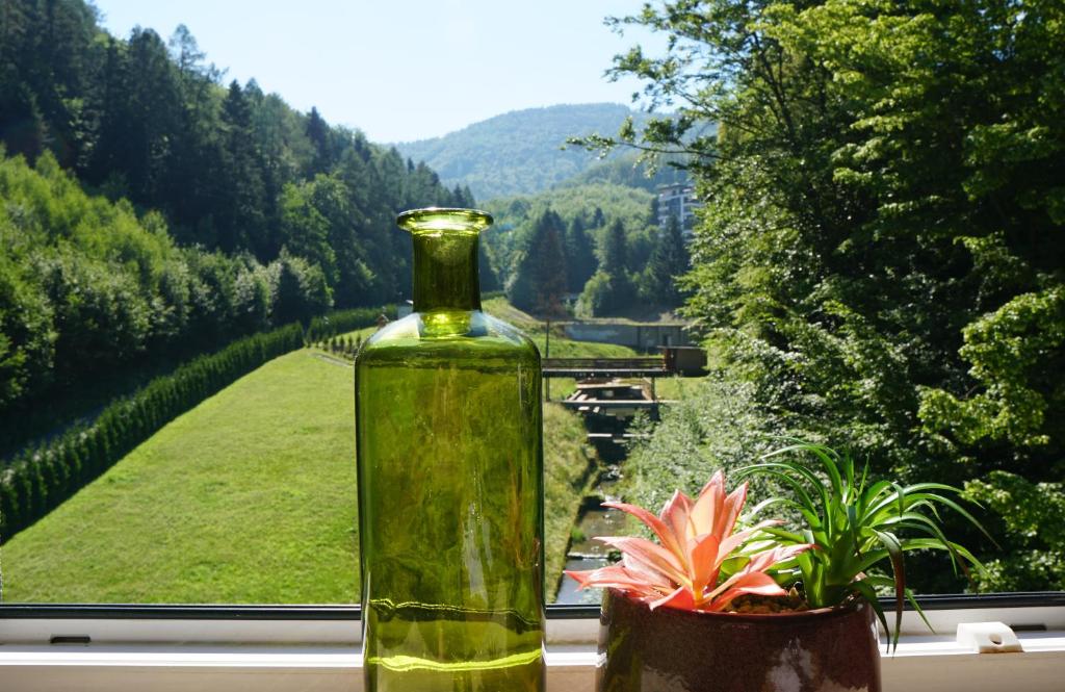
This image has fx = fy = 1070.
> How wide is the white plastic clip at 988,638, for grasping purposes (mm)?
Maybe 19 mm.
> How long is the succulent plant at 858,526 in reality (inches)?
Estimated 5 in.
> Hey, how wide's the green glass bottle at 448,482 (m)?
About 0.10 m, judging by the image.
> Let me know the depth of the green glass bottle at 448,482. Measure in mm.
Somewhere near 563 mm.
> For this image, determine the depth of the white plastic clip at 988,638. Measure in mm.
That's 681 mm.
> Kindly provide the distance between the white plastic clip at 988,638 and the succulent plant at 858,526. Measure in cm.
It's about 22 cm.
